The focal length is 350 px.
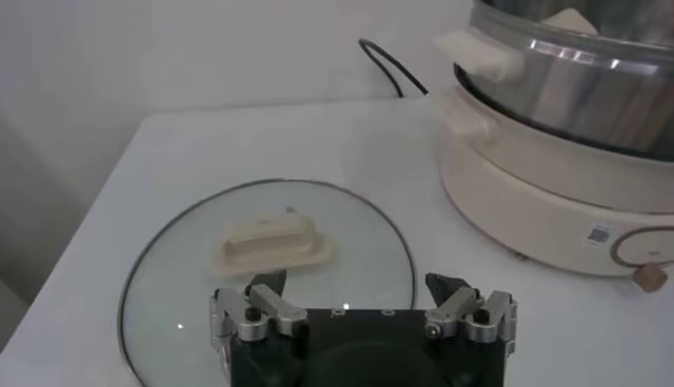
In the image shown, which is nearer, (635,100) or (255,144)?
(635,100)

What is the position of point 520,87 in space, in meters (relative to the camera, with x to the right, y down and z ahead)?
(0.155, -0.091, 0.293)

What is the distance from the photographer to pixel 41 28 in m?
0.50

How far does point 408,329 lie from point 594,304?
29.1cm

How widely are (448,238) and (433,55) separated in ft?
1.21

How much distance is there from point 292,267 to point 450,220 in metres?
0.20

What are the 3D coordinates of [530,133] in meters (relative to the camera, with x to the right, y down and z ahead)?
(0.166, -0.054, 0.299)

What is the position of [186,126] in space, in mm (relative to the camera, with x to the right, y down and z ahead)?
(-251, -113, 571)

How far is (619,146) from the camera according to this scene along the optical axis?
26.7cm

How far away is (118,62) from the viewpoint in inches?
21.23

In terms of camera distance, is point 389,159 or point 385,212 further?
point 389,159

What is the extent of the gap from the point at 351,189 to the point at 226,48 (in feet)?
1.03

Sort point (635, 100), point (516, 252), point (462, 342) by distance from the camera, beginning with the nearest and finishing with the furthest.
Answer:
point (462, 342) → point (635, 100) → point (516, 252)

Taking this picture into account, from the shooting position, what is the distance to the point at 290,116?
60.0 cm

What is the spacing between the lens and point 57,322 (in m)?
0.32

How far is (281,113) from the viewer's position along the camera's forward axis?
609 mm

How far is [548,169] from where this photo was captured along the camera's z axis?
30.9 centimetres

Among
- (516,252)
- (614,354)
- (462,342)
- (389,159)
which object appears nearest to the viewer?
(462,342)

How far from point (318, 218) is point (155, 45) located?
1.274 feet

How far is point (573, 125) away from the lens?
10.94 inches

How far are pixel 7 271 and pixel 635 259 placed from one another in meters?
1.10

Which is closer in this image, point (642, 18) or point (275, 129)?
point (642, 18)

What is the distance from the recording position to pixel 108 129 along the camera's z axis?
60.1cm
